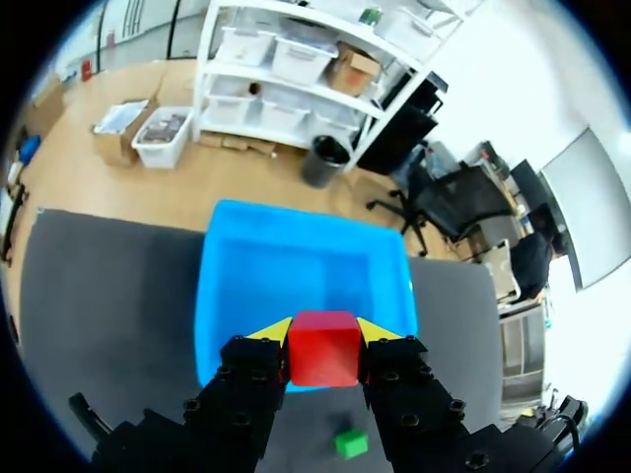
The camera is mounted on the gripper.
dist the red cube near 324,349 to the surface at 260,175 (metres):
1.24
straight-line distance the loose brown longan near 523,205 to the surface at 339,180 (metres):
Loose brown longan not visible
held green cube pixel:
No held green cube in view
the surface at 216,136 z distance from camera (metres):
1.08
